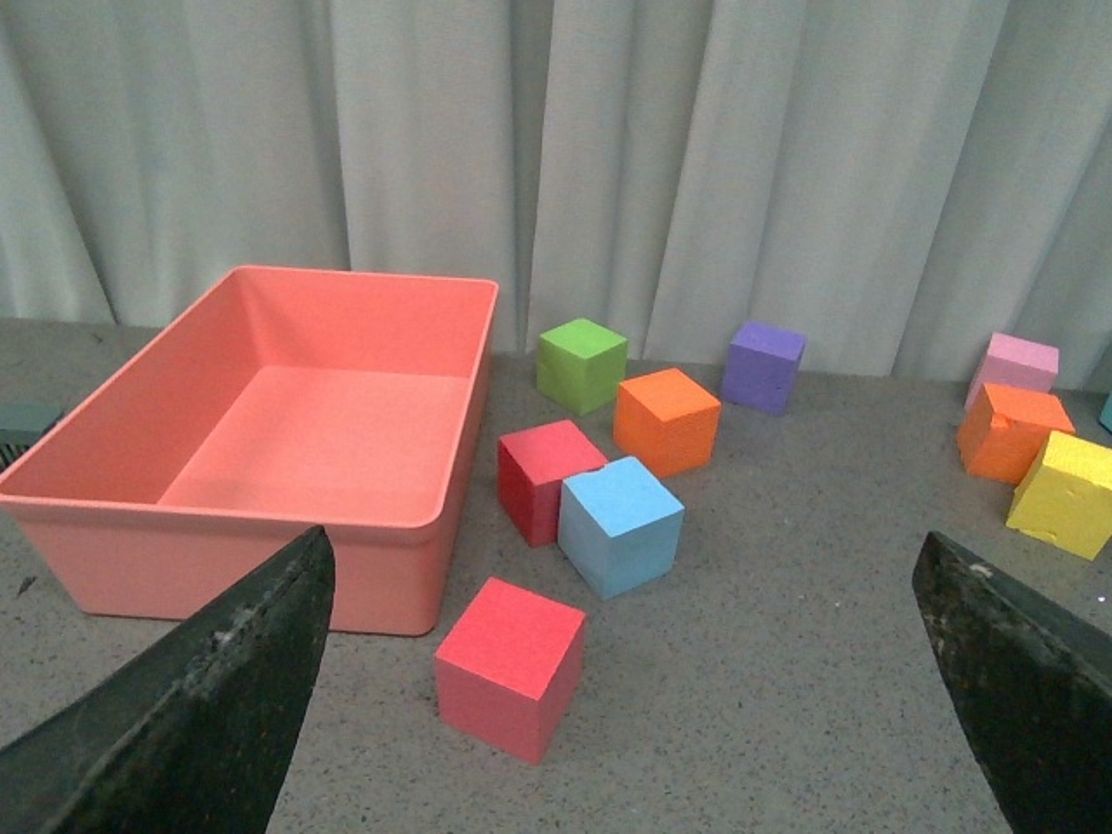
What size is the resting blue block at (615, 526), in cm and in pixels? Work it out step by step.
Actual span ≈ 8.5 cm
Edges: (563, 549), (676, 500)
Span in the image = √((676 - 563)² + (549 - 500)²) = 123 px
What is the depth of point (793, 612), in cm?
45.3
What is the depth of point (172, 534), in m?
0.362
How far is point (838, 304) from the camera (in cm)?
68.5
